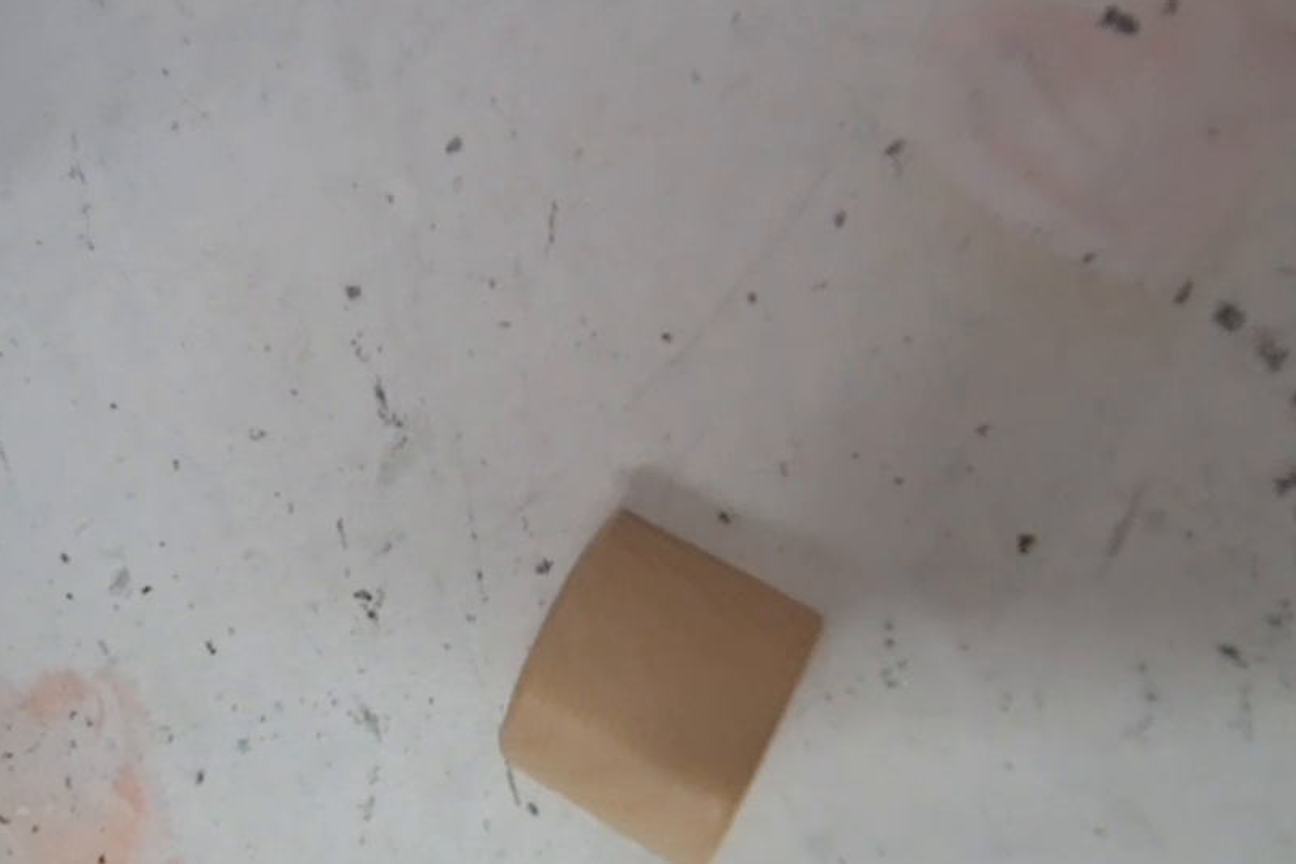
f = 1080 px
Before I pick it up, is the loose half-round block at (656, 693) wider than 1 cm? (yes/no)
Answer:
Yes
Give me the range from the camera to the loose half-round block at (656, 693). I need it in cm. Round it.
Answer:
12
